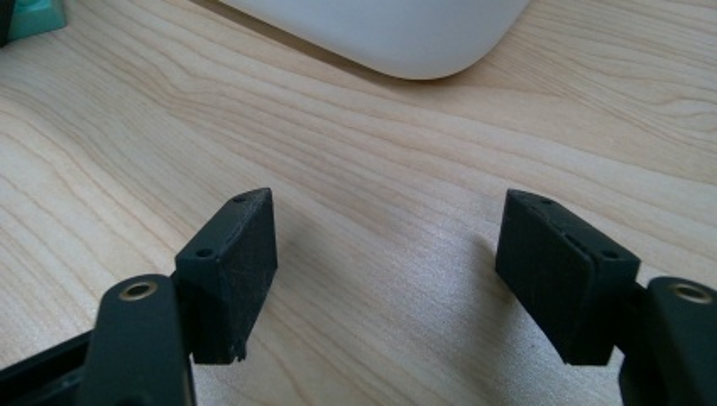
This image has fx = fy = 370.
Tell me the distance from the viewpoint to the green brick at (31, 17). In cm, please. Around 14.6 cm.
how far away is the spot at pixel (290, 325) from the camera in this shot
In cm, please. Around 9.7 cm.
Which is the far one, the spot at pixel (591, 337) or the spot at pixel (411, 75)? The spot at pixel (411, 75).
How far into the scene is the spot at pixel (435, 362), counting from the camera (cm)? Around 9.3 cm.
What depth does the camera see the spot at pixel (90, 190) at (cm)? Around 11.7 cm.
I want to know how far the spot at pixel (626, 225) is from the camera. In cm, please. Around 11.1 cm.
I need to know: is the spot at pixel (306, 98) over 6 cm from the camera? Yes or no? Yes.
